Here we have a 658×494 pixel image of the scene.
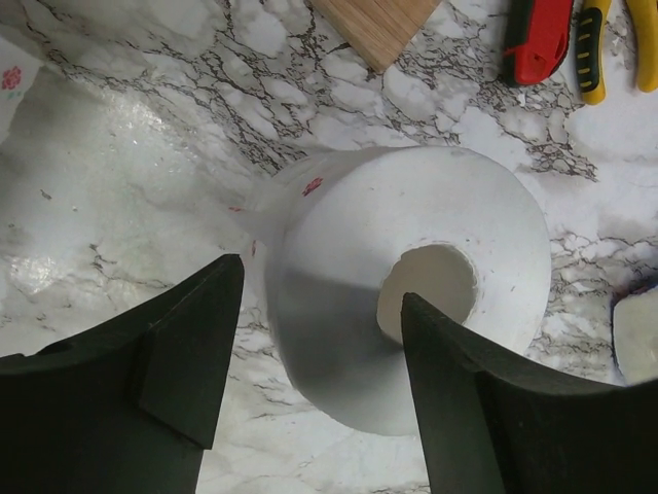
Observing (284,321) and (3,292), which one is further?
(3,292)

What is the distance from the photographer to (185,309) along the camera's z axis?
0.104 meters

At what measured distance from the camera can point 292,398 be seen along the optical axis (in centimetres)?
26.3

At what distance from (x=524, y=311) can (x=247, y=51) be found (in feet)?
0.612

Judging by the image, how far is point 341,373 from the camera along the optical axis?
13.8cm

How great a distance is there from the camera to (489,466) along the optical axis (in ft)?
0.230

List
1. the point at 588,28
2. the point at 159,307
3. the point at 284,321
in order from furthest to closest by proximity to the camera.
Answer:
the point at 588,28
the point at 284,321
the point at 159,307

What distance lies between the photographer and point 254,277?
228mm

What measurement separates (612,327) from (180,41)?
38.0cm

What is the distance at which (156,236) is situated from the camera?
0.220 meters

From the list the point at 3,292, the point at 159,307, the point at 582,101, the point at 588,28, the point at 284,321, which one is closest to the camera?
the point at 159,307

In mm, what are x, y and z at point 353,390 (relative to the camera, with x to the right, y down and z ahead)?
(7, 49, 141)

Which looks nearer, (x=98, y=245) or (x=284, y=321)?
(x=284, y=321)

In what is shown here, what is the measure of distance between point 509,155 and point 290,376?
221 mm

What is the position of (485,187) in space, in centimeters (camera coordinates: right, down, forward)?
(5.3, -2.2, 13.9)

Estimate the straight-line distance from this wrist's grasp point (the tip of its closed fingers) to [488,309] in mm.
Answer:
65

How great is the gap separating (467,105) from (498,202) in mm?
141

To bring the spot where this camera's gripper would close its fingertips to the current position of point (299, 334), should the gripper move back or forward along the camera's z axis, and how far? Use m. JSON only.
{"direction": "back", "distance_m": 0.018}

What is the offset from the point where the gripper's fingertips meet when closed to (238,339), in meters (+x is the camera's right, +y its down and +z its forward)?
(-0.051, 0.034, 0.095)

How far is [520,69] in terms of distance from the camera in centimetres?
24.0

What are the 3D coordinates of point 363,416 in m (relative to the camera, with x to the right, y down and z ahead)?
(0.011, 0.059, 0.144)

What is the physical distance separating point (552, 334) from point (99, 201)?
0.329 metres

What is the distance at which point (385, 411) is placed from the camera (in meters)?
0.146

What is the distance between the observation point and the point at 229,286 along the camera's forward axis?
0.141 meters

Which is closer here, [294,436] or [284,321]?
[284,321]

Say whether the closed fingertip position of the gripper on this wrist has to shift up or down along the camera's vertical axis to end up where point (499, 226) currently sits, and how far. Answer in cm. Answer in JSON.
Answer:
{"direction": "up", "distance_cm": 2.8}

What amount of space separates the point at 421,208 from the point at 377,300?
34 millimetres
